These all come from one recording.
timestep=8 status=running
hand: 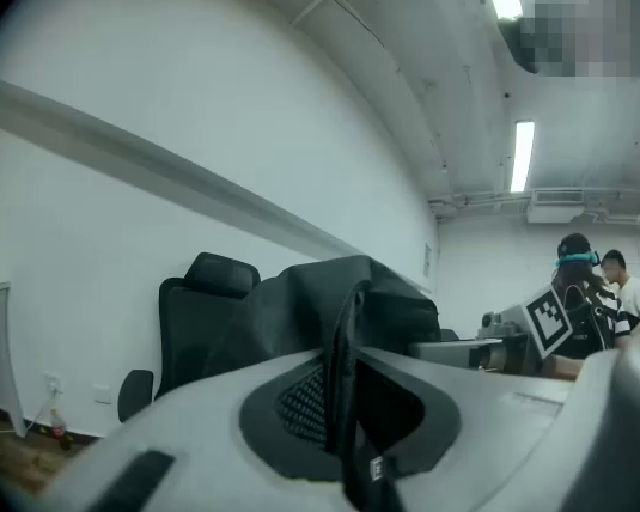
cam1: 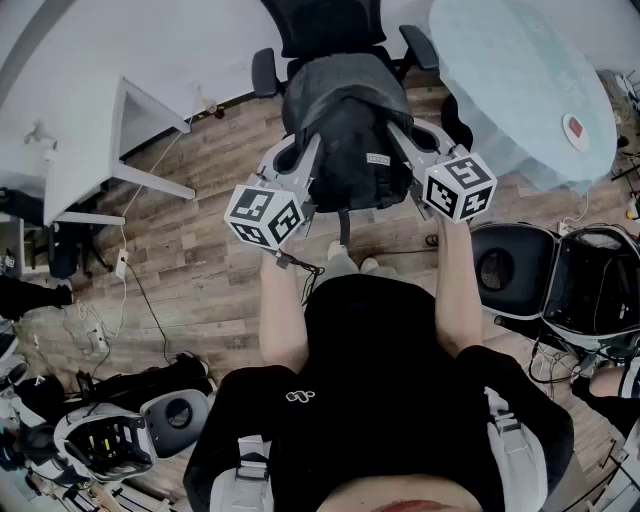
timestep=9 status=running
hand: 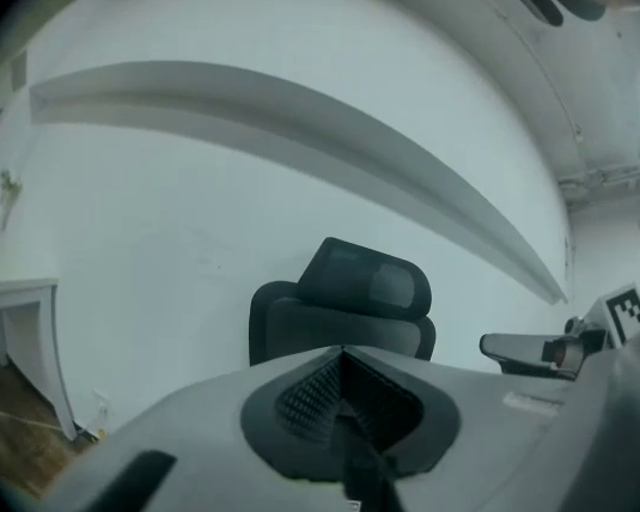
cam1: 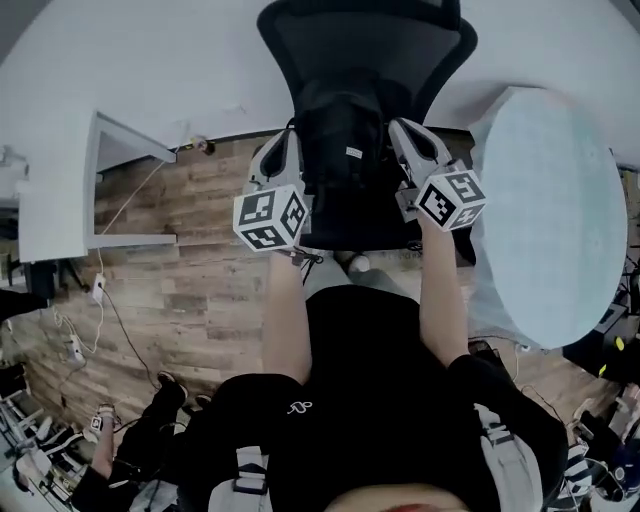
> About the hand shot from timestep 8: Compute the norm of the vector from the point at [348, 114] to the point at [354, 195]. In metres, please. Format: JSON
{"answer_m": 0.78}
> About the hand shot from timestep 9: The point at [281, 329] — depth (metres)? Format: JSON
{"answer_m": 0.41}
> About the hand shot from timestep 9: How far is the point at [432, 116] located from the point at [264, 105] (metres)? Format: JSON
{"answer_m": 0.54}
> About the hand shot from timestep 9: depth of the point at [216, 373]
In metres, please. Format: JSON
{"answer_m": 0.42}
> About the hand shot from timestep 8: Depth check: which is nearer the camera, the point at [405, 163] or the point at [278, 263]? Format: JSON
{"answer": "point at [278, 263]"}
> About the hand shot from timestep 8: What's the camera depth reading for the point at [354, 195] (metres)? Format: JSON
{"answer_m": 1.37}
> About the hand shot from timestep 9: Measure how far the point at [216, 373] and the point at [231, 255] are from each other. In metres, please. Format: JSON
{"answer_m": 0.34}
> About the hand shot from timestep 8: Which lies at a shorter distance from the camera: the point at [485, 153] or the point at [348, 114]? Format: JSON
{"answer": "point at [348, 114]"}
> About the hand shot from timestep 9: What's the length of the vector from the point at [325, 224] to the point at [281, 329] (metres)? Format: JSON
{"answer_m": 0.31}
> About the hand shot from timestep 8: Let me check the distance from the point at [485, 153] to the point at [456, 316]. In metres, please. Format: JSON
{"answer_m": 2.82}
